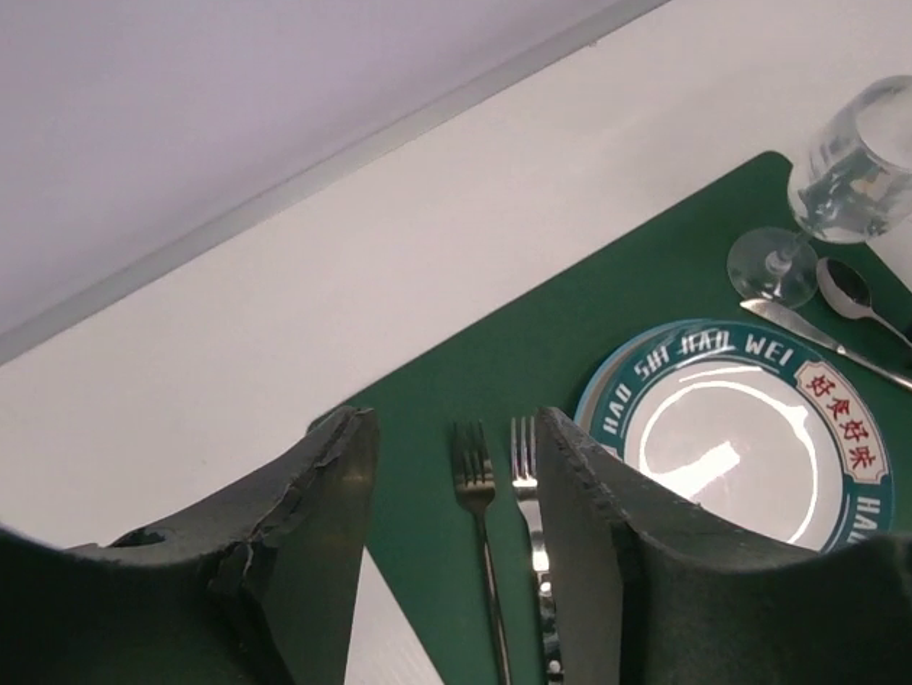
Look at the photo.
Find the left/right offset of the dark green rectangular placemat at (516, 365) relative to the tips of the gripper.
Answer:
Right 5.1 cm
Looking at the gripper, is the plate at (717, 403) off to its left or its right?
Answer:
Right
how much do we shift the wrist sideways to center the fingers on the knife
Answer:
Right 24.2 cm
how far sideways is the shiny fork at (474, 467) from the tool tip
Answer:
Right 1.9 cm
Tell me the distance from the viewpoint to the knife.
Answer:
46.2 cm
